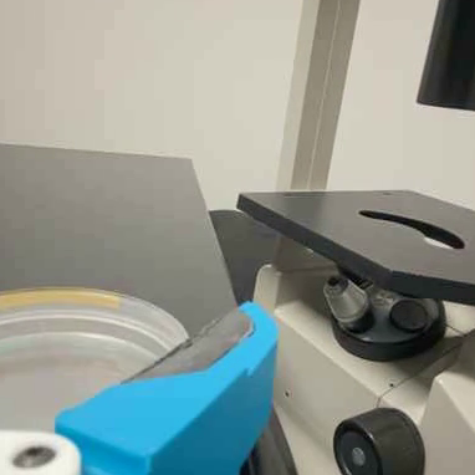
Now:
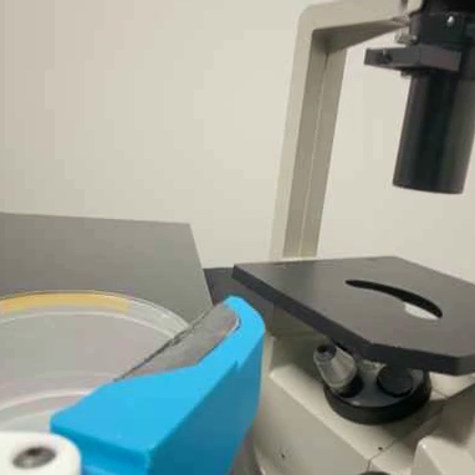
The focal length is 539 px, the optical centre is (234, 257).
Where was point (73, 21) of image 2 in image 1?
out of view
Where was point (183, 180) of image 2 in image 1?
[184, 117]
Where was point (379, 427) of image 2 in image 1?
[391, 363]
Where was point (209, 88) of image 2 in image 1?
[212, 16]
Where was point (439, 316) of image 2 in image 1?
[461, 247]
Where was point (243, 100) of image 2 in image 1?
[248, 29]
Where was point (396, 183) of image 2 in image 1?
[420, 101]
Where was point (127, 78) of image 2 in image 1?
[125, 4]
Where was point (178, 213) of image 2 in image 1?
[179, 152]
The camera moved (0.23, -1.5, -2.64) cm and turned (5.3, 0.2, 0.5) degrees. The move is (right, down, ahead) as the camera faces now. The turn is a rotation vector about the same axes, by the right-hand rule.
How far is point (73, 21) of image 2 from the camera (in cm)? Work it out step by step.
In image 1: out of view, so can't triangulate
Depth by eye ~ 98.6 cm
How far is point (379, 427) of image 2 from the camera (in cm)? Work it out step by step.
In image 1: (391, 363)
Lens distortion: small
With the camera's turn undone = (391, 363) rotated by (-5.3, -0.2, -0.5) degrees = (394, 414)
Shift in x = 394 - 379 = 15 px
Pixels from centre = 394 - 234 = 160 px
Depth = (focal length * move right - pixels from centre * move ahead) / shift = (539 * 0.23 - 160 * (-2.64)) / 15 = (123.97 - (-422.4)) / 15 = 546.37 / 15 = 36.4 cm
